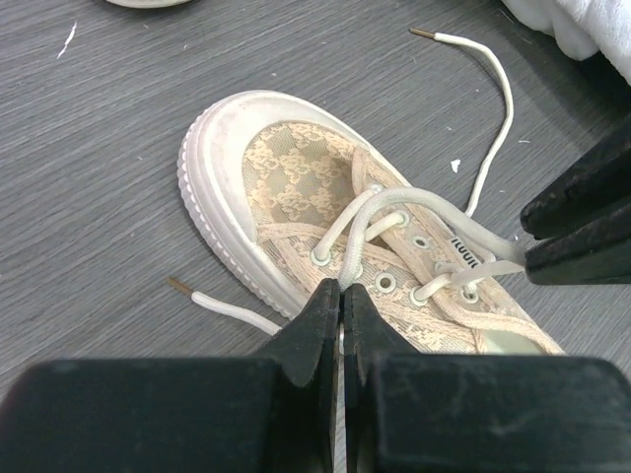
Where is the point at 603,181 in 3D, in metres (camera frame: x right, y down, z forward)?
(0.071, -0.014, 0.100)

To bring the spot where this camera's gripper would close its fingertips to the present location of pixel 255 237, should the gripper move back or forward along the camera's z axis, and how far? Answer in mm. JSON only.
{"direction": "forward", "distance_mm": 38}

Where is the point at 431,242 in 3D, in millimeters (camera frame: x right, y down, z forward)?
(55, 3, 197)

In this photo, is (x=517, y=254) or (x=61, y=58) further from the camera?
(x=61, y=58)

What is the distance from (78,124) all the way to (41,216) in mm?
52

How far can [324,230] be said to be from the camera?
7.59 inches

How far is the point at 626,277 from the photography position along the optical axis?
0.100 m

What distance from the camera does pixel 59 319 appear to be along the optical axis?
8.04 inches

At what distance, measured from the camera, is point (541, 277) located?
0.110m

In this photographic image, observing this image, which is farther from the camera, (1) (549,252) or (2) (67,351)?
(2) (67,351)

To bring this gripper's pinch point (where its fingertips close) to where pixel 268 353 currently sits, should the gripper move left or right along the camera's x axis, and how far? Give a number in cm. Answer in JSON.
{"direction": "left", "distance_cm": 1.8}

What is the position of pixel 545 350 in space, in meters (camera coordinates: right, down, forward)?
(0.101, 0.050, 0.179)

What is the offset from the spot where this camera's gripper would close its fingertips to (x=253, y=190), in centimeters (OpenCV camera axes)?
(-3.6, -3.9, 4.2)

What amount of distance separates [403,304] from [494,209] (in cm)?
13.5

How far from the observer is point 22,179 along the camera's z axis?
8.59 inches

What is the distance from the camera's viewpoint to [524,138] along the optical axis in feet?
0.983

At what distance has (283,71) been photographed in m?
0.270

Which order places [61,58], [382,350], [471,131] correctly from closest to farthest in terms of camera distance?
1. [382,350]
2. [61,58]
3. [471,131]

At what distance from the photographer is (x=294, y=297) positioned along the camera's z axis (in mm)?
187

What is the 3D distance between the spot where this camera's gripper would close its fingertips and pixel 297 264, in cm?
4.0

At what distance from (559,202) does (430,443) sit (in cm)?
10.1

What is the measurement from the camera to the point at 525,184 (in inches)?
11.36

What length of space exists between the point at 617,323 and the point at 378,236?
0.202 meters

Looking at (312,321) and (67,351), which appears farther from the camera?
(67,351)

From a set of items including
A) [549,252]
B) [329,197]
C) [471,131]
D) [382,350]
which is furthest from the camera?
[471,131]

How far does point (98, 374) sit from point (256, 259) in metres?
0.153

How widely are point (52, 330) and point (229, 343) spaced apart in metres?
0.079
